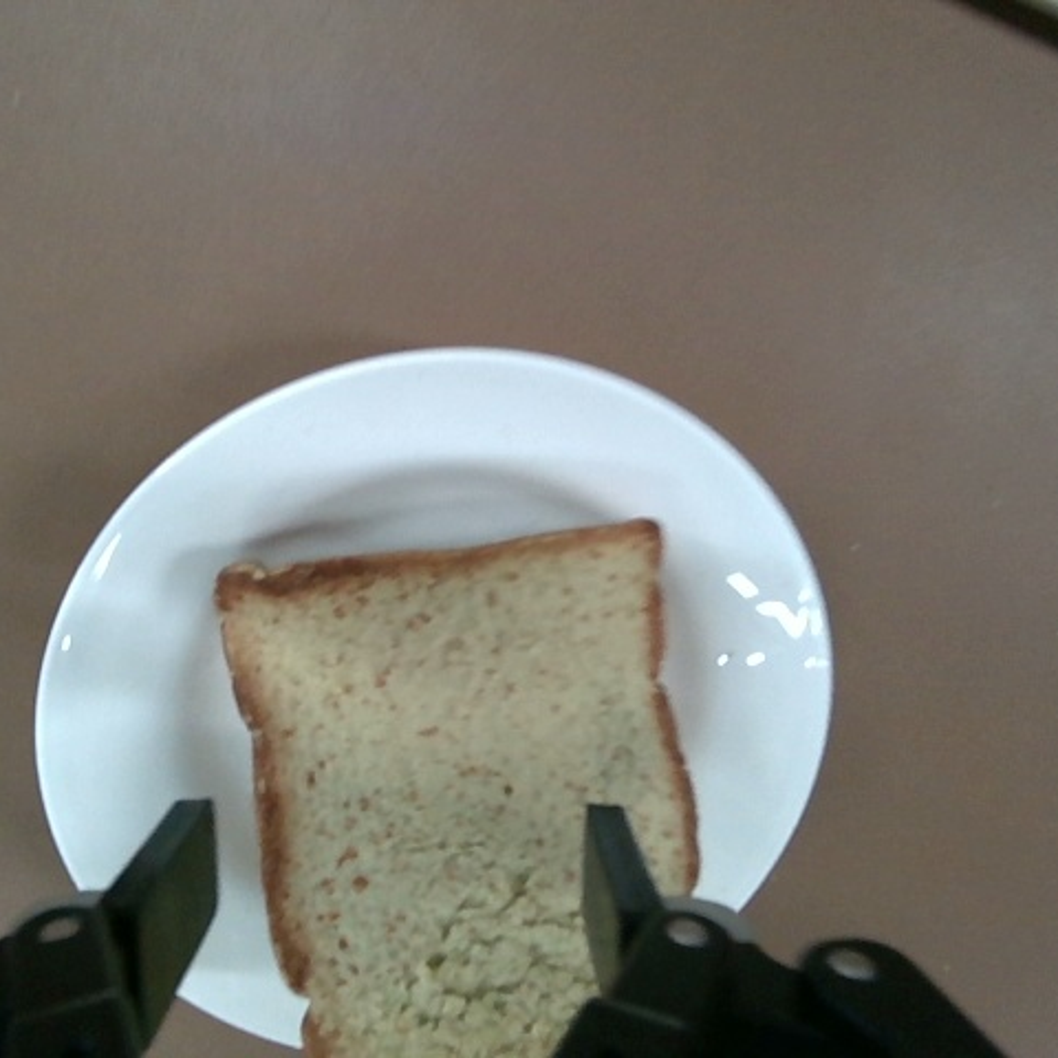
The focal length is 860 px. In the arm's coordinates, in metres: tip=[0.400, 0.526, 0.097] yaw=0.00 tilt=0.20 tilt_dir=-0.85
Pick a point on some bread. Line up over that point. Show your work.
Bread: at (439, 704)
Where the gripper would land: (394, 760)
Error right in the image ≈ 0.011 m
Error up in the image ≈ 0.010 m
Image right, in the arm's axes = (cos(yaw), sin(yaw)) = (cos(0.00), sin(0.00)) = (1.000, 0.000)
Image up, in the arm's axes = (-sin(yaw), cos(yaw)) = (0.000, 1.000)
Move = error right × image right + error up × image up = 0.011 × (1.000, 0.000) + 0.010 × (0.000, 1.000) = (0.011, 0.010) m
Target = tip + move = (0.400, 0.526) + (0.011, 0.010) = (0.411, 0.536) m
Length of the move = √(0.011² + 0.010²) = 0.015 m
Already lined up (within 0.02 m)? 0.015 < 0.02, so yes
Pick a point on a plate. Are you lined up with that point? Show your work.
Plate: at (428, 446)
Where the gripper would land: (394, 760)
Error right in the image ≈ 0.014 m
Error up in the image ≈ 0.064 m
Image right, in the arm's axes = (cos(yaw), sin(yaw)) = (cos(0.00), sin(0.00)) = (1.000, 0.000)
Image up, in the arm's axes = (-sin(yaw), cos(yaw)) = (0.000, 1.000)
Move = error right × image right + error up × image up = 0.014 × (1.000, 0.000) + 0.064 × (0.000, 1.000) = (0.014, 0.064) m
Target = tip + move = (0.400, 0.526) + (0.014, 0.064) = (0.414, 0.590) m
Length of the move = √(0.014² + 0.064²) = 0.066 m
Lined up (within 0.02 m)? 0.066 ≥ 0.02, so no
